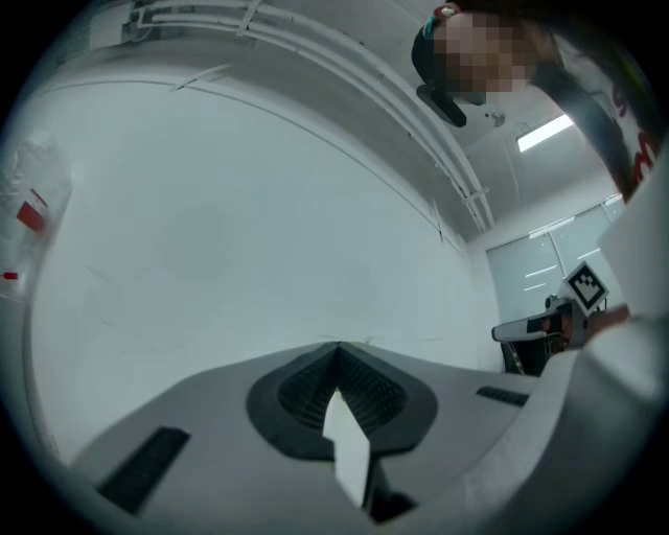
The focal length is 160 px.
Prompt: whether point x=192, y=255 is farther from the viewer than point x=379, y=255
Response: No.

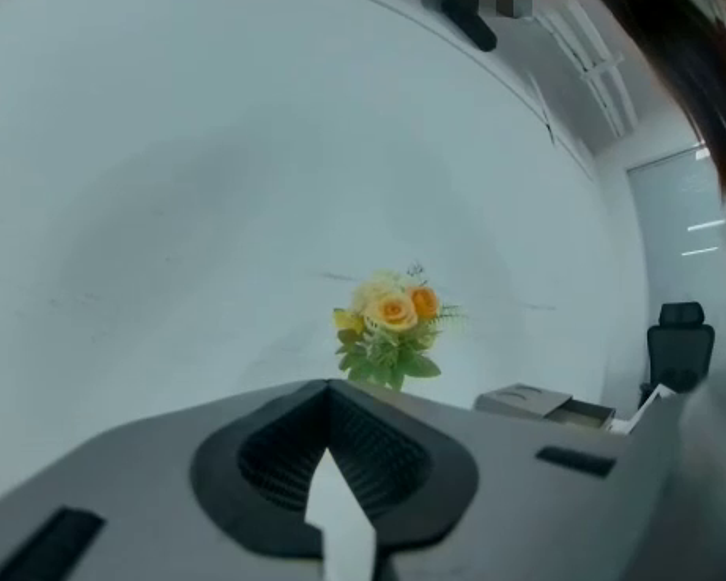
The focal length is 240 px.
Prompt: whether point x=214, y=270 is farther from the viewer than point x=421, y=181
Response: No.

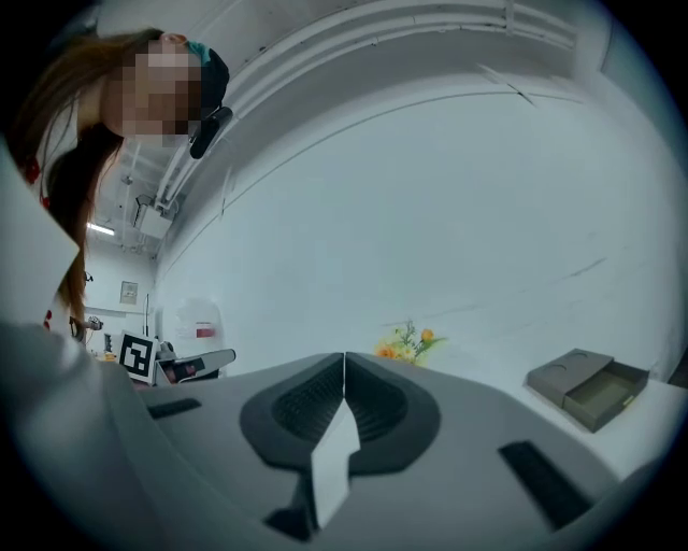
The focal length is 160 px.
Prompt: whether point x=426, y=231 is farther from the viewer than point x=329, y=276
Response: No.

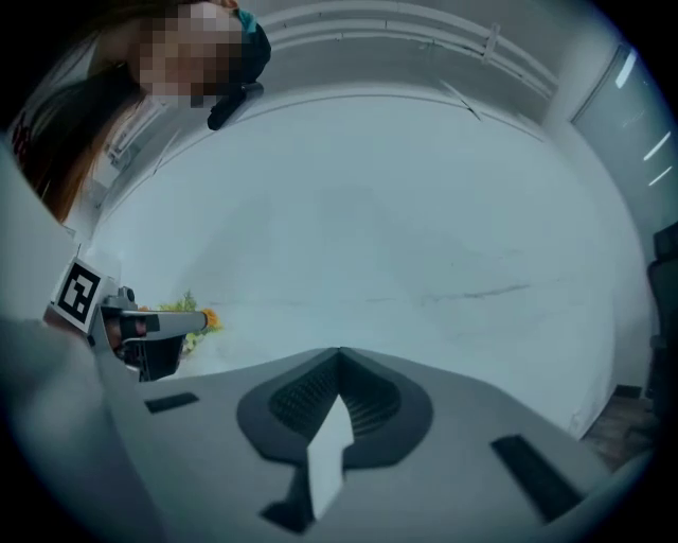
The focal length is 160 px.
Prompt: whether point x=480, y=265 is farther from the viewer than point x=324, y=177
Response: No.

